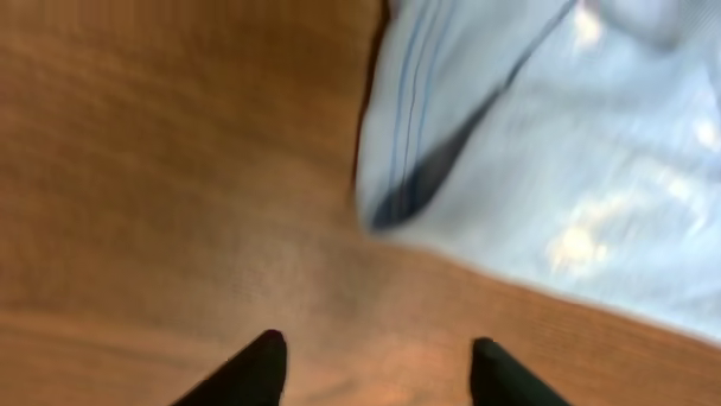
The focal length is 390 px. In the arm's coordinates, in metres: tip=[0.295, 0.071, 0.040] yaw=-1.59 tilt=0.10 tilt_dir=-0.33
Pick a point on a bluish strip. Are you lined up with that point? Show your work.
Bluish strip: pixel (420, 19)
Spot straight below the gripper: (374, 257)
Error right in the image ~ 0.013 m
Error up in the image ~ 0.079 m
Image right, in the arm's axes = (cos(yaw), sin(yaw)) = (cos(-1.59), sin(-1.59)) = (-0.019, -1.000)
Image up, in the arm's axes = (-sin(yaw), cos(yaw)) = (1.000, -0.019)
Move = error right * image right + error up * image up = 0.013 * (-0.019, -1.000) + 0.079 * (1.000, -0.019) = (0.079, -0.015) m
Goal = tip + move = (0.295, 0.071) + (0.079, -0.015) = (0.374, 0.056) m
Distance to move = sqrt(0.079**2 + (-0.015)**2) = 0.080 m
Lined up (within 0.02 m)? 0.080 >= 0.02, so no
